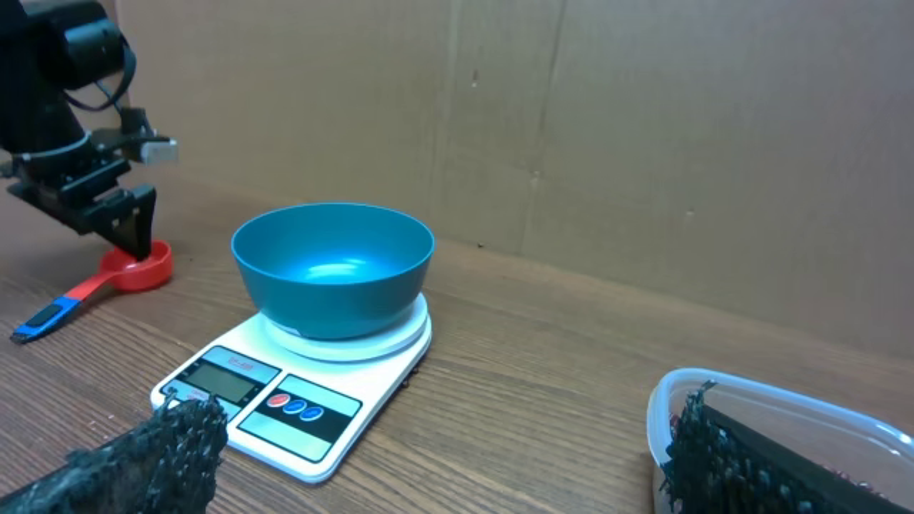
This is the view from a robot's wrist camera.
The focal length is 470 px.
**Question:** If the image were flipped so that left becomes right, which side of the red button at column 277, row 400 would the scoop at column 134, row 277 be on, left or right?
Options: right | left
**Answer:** right

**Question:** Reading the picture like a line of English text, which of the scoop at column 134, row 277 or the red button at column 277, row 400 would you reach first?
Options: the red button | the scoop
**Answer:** the scoop

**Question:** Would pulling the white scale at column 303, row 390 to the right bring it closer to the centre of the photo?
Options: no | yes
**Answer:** yes

